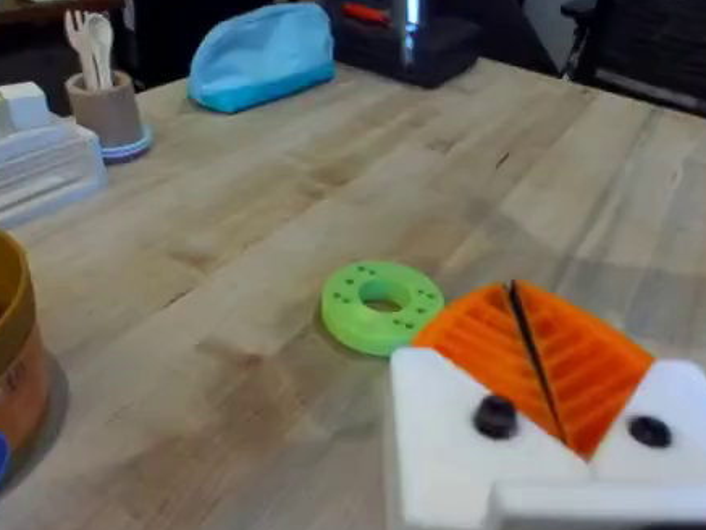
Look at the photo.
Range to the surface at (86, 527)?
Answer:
0.287m.
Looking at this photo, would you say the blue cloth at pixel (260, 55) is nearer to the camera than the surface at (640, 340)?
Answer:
No.
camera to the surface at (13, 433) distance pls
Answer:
0.286m.
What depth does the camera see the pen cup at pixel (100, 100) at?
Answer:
0.551m.
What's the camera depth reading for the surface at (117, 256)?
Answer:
0.463m.
